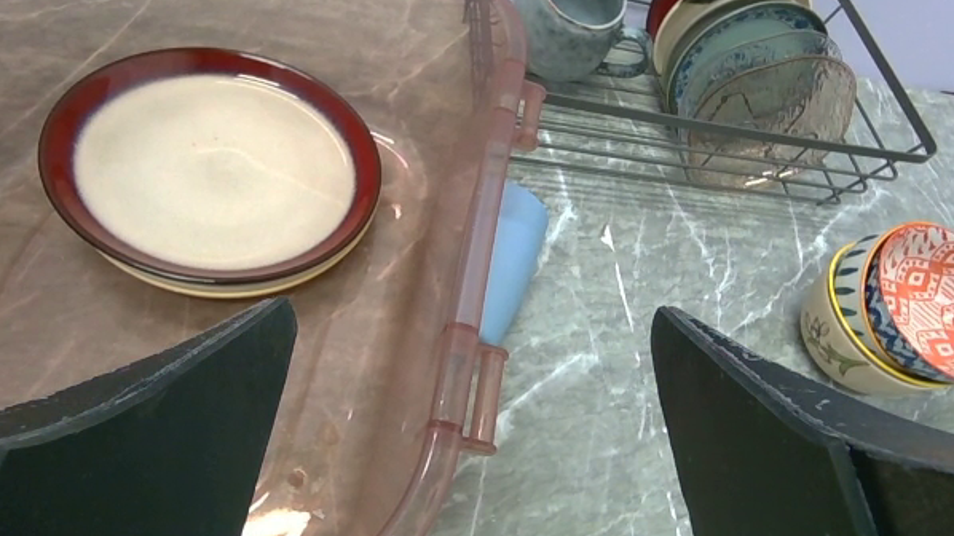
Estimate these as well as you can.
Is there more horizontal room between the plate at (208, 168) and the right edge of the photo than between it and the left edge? yes
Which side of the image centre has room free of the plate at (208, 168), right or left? right
